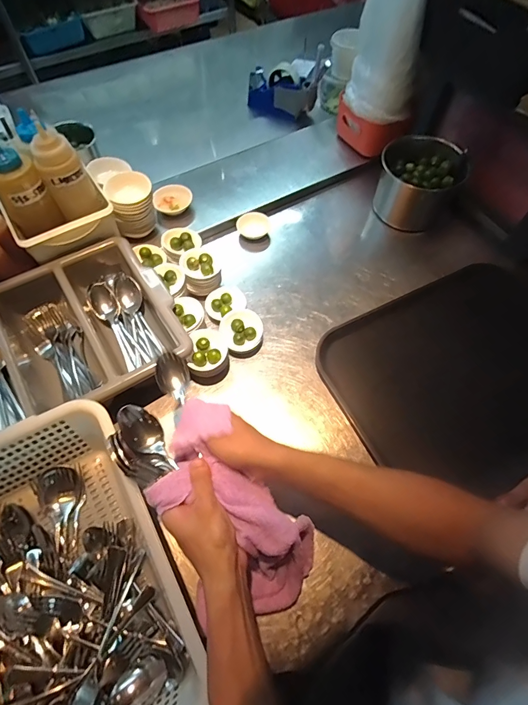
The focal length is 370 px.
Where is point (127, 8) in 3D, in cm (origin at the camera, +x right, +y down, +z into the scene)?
(-65.5, -165.0, 178.9)

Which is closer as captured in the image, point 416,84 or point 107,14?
point 416,84

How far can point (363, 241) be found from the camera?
32.19 inches

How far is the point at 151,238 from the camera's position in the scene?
0.798m

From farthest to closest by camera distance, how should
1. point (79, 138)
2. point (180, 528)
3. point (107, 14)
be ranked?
1. point (107, 14)
2. point (79, 138)
3. point (180, 528)

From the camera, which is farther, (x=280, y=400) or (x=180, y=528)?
(x=280, y=400)

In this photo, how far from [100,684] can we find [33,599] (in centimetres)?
13.3

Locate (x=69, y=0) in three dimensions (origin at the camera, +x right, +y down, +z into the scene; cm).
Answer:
(-88.8, -161.0, 170.4)

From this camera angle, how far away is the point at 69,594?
0.478 metres

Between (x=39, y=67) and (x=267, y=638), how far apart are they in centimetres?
240.0

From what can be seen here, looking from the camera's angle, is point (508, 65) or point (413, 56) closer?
point (508, 65)

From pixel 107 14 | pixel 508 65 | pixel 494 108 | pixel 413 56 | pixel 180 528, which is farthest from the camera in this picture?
pixel 107 14

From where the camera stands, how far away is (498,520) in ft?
1.158

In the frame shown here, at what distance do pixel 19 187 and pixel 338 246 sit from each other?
1.929 ft

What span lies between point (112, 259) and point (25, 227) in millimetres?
146

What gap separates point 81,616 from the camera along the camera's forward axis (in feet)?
1.569

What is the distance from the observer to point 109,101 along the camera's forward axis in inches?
81.78

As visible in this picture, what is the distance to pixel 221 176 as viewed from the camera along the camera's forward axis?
0.874 metres

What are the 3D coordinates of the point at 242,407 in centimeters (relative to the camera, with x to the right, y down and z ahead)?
(-3.7, 9.6, 65.4)

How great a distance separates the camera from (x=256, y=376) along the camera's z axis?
0.660m

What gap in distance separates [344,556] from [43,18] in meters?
2.377

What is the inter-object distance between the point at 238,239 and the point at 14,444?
55.7cm

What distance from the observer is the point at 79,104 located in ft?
6.504
